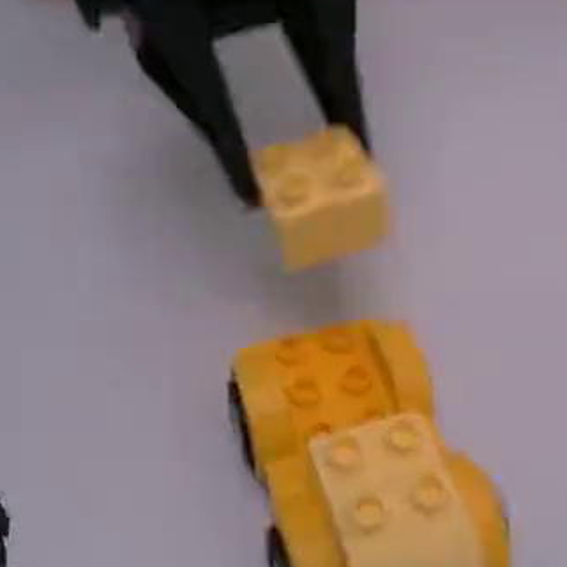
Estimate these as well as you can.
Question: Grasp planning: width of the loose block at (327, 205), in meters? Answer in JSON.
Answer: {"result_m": 0.034}

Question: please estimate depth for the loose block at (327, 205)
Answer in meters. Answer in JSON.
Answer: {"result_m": 0.188}

